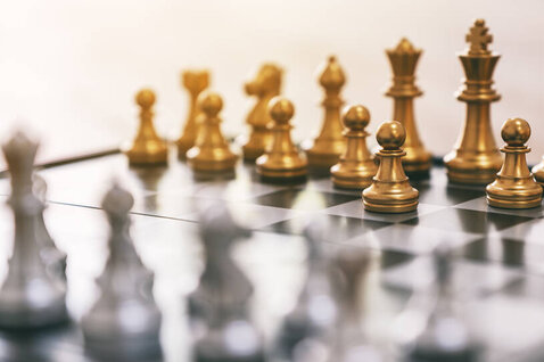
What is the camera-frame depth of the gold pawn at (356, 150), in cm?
69.9
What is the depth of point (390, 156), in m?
0.657
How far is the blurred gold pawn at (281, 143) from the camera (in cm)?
72.0
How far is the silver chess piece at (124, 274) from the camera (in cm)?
52.7
